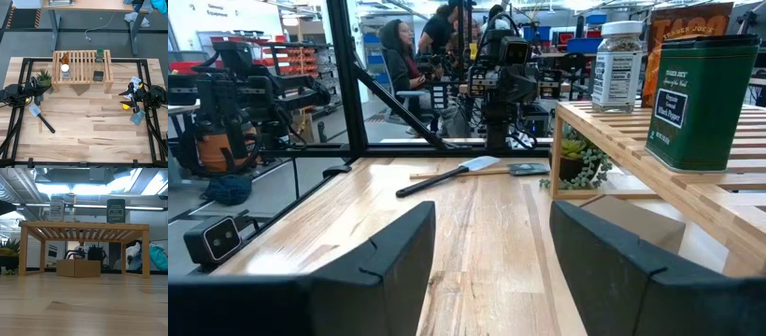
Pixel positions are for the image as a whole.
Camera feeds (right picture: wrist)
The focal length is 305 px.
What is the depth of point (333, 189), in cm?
59.6
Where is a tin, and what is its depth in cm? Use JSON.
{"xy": [696, 98], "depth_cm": 18.0}
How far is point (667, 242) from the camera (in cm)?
33.8
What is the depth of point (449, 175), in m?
0.63
